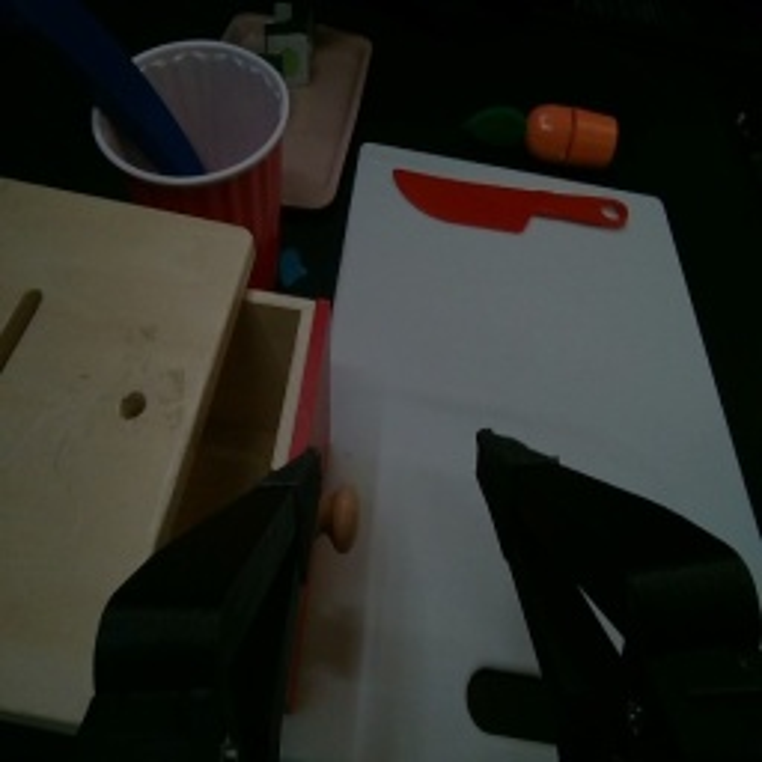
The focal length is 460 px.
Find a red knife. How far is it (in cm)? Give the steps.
Position in the image: (495, 206)
Edges: (403, 193), (624, 223)
Apparent size = sqrt((624 - 403)**2 + (223 - 193)**2) = 223 px
Real size ~ 18.6 cm
Distance = focal length * real size / apparent size = 460 * 18.6 / 223 = 38.4 cm
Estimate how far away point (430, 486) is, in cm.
26.0
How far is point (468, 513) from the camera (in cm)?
25.5
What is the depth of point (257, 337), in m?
0.204
